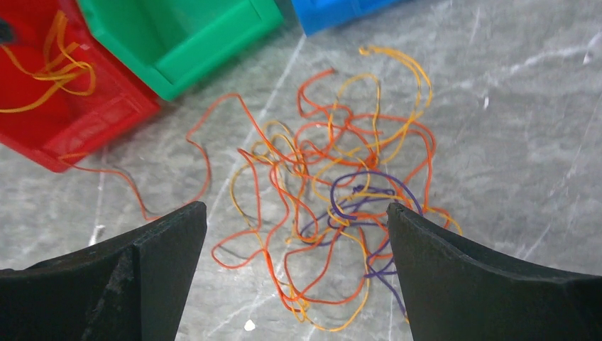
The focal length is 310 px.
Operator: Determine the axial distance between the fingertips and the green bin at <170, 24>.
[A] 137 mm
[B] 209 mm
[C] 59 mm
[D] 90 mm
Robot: [B] 209 mm
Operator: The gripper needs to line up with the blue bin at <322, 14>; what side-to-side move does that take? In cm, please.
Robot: Right 1.6 cm
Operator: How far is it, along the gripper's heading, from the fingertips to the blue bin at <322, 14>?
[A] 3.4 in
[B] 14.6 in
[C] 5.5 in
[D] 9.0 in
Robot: [C] 5.5 in
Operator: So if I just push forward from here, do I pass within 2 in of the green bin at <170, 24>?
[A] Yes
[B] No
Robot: [B] No
